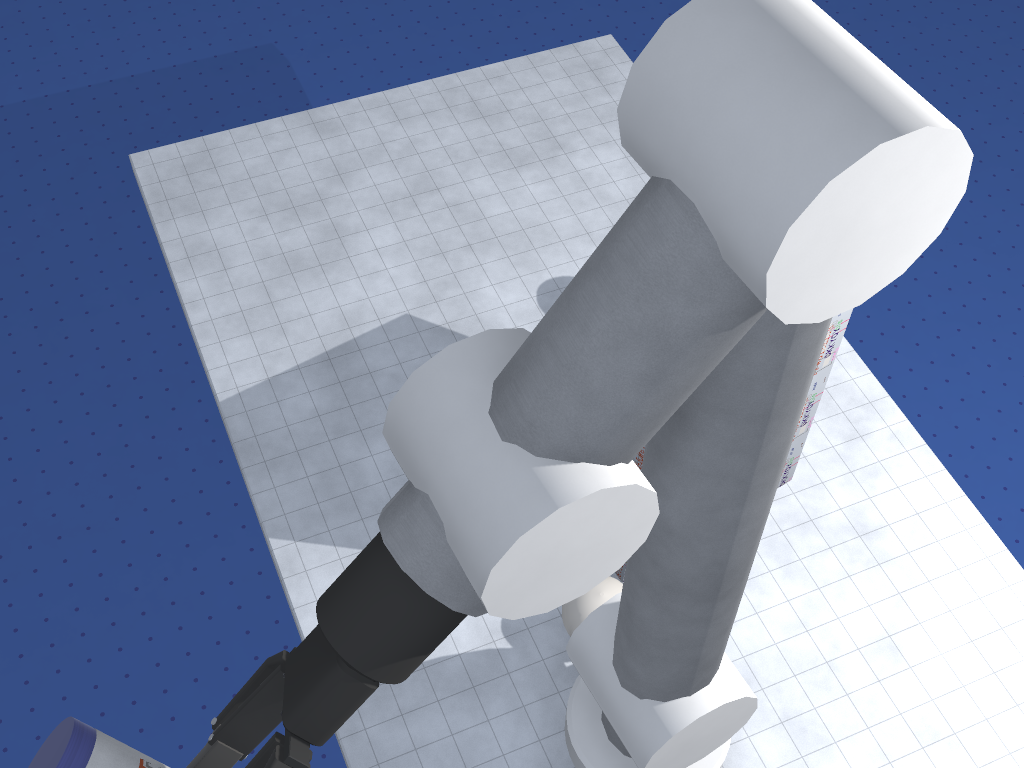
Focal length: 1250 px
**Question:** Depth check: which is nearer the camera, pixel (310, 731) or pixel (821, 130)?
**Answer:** pixel (821, 130)

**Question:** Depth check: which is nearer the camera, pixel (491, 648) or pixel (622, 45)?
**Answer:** pixel (491, 648)

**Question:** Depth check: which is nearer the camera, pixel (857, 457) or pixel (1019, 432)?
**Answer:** pixel (857, 457)

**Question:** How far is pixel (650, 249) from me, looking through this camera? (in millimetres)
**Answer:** 562

